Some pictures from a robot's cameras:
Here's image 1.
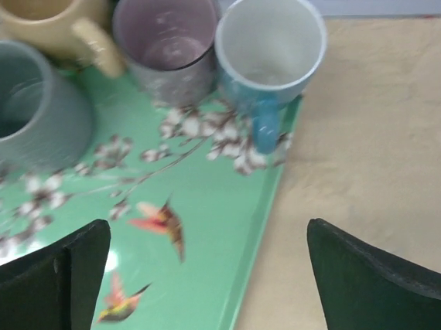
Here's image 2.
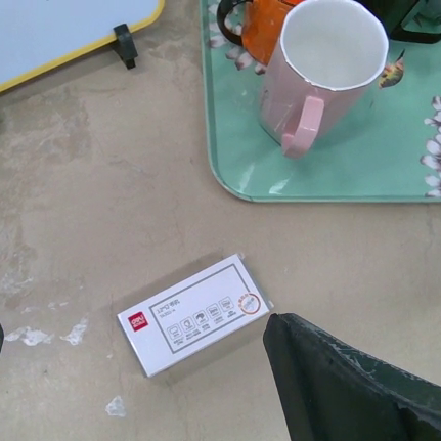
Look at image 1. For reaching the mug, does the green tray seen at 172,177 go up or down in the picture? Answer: up
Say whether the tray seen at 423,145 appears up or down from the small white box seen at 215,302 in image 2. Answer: up
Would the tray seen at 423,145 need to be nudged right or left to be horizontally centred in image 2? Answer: left
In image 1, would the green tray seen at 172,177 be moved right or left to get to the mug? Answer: right
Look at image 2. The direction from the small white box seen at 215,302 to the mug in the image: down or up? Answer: up
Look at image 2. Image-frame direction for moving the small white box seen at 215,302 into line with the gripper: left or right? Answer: left
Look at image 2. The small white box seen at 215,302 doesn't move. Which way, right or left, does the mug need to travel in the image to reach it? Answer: left
